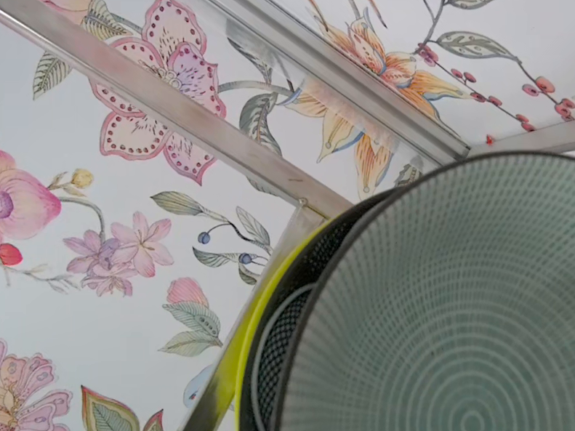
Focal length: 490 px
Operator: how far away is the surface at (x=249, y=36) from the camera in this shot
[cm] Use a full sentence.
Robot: The estimated depth of the surface at (x=249, y=36) from the camera is 55.2 cm.
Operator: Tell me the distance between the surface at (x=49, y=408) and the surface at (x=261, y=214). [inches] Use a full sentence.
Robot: The direct distance between the surface at (x=49, y=408) and the surface at (x=261, y=214) works out to 10.8 in.
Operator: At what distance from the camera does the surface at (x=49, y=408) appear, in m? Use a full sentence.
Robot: The distance from the camera to the surface at (x=49, y=408) is 0.542 m.
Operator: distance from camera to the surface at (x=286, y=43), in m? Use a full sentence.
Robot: In camera coordinates, the surface at (x=286, y=43) has a depth of 0.529 m.
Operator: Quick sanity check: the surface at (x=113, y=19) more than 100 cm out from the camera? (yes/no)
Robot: no
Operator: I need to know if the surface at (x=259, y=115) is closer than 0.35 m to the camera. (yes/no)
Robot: no
